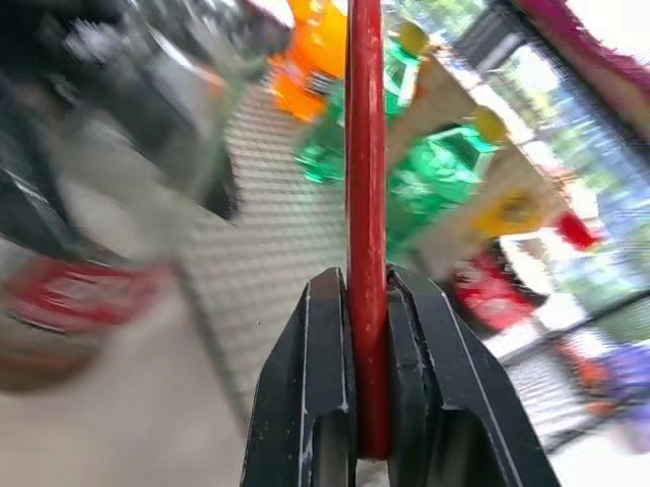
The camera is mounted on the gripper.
Need depth of the surface at (x=284, y=121) from the camera. (Unit: metres) Number only.
Answer: 0.414
Which of the opener at (x=367, y=183) or the surface at (x=186, y=334) is the shorter distance from the camera?
Answer: opener at (x=367, y=183)
Estimate the distance between the camera and the surface at (x=373, y=391). (Unit: metres) Number only.
Answer: 0.068
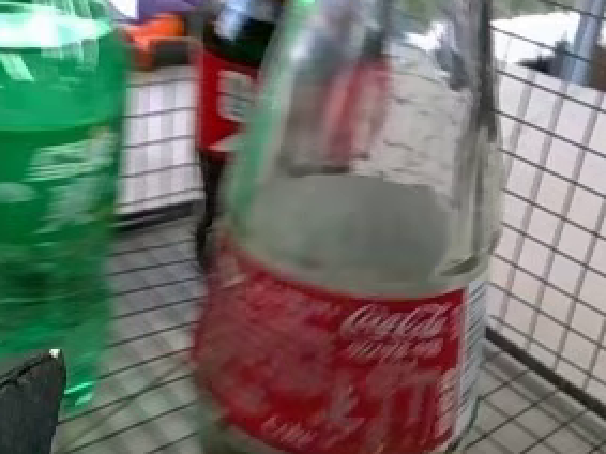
Need depth of the surface at (x=337, y=43) from the camera. (Unit: metres) Number only.
Answer: 0.134
Which of the surface at (x=240, y=18) or the bottle at (x=332, y=339) is the shorter distance from the camera?
Answer: bottle at (x=332, y=339)
Estimate the distance between the camera and the surface at (x=217, y=157). (Unit: metres) Number only.
Answer: 0.282
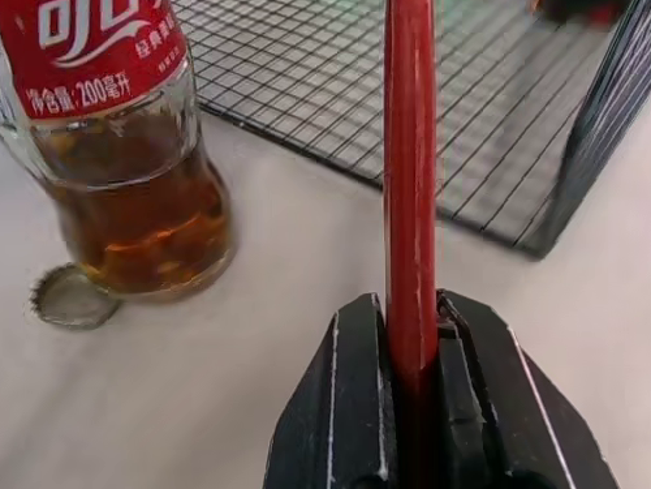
Need depth of the small silver crimped bottle cap at (x=70, y=299) from the camera. (Unit: metres) Number only.
Answer: 0.192
Which of the surface at (x=357, y=48) or the surface at (x=94, y=327) is the shorter distance from the camera?
Answer: surface at (x=94, y=327)
Estimate the distance between the camera and the surface at (x=629, y=350). (Unit: metres) Number only.
Answer: 0.159
